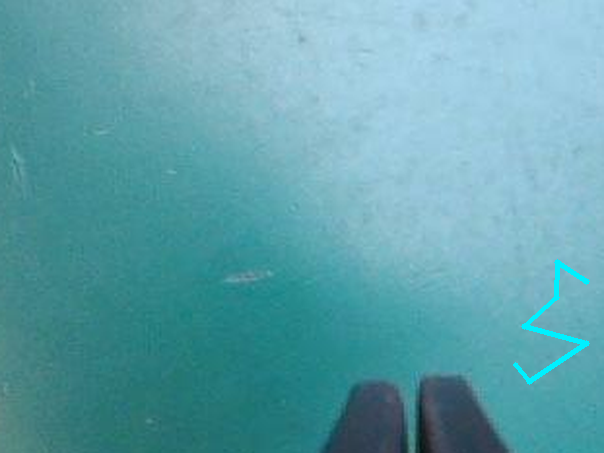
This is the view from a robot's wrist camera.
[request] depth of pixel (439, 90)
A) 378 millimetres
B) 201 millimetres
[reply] B
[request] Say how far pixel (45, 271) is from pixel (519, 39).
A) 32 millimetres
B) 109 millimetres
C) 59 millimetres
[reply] B
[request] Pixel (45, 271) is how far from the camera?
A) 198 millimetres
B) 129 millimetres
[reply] A
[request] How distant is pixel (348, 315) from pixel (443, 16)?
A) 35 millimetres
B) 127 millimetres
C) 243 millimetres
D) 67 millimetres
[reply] D
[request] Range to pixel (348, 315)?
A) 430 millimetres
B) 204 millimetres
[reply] B
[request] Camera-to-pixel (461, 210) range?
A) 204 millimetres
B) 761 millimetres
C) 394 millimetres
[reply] A
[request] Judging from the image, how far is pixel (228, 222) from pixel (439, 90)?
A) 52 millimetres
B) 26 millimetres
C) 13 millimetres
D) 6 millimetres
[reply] A
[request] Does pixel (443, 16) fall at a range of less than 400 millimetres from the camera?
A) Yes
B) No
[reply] A
